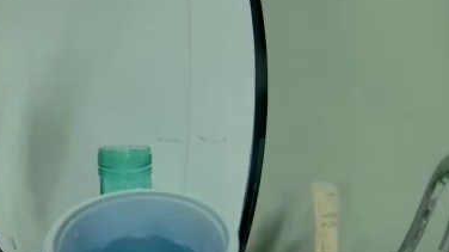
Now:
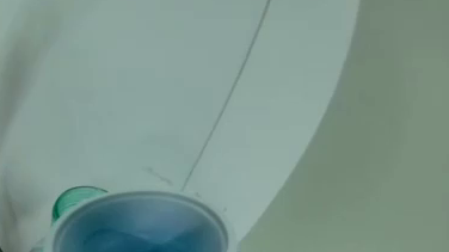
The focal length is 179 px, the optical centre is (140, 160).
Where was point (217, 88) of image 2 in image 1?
[181, 62]
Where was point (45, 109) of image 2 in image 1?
[67, 136]
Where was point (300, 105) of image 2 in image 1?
[235, 44]
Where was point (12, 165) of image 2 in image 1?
[46, 203]
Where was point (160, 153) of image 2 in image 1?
[163, 121]
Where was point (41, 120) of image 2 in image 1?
[65, 147]
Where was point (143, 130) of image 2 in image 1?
[145, 112]
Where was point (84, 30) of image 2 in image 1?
[82, 68]
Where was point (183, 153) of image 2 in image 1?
[178, 113]
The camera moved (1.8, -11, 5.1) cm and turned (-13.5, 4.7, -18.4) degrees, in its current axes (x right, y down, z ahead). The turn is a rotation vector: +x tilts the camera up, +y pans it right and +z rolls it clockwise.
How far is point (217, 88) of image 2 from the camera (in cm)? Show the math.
Match in image 1: (181, 62)
Lens distortion: too large to triangulate
Depth ≈ 17.6 cm
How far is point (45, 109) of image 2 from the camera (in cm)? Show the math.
Match in image 1: (67, 136)
Lens distortion: too large to triangulate
Depth ≈ 33.2 cm
